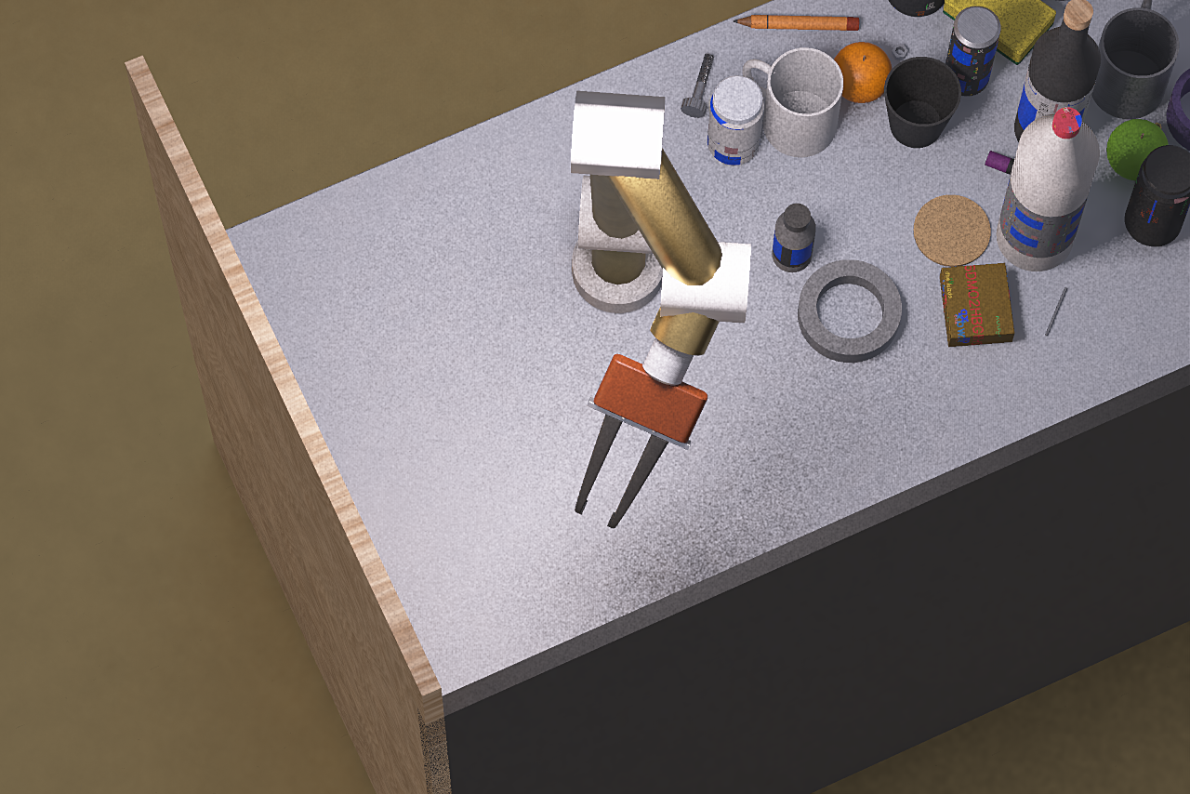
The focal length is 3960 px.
How far back from the lens is the bolt near (695, 101)? Answer in a sentence.
The bolt near (695, 101) sits about 4.52 meters away.
What is the Euclidean distance between the point at (1151, 243) and the bolt near (695, 101)? Tell me briefly.
Approximately 0.54 meters.
What's the 3D distance the point at (821, 618) to the bottle near (1047, 191)? Tell me briefly.
Around 0.53 meters.
Answer this for the image: the point at (226, 188) closer to the camera than the bottle near (1047, 191)? Yes or no?
no
Looking at this photo, what's the depth of the point at (1088, 63)? Tell me briefly.
Looks like 4.34 meters.
